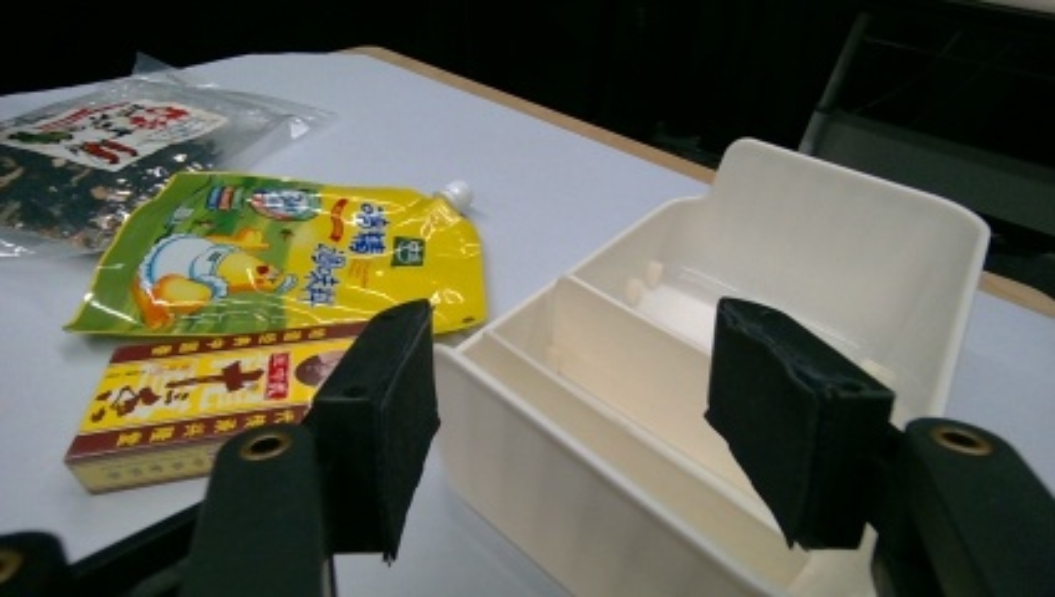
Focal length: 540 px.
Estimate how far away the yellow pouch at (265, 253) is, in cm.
29.0
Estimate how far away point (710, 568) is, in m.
0.117
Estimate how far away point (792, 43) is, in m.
1.814
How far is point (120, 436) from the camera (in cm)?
20.1
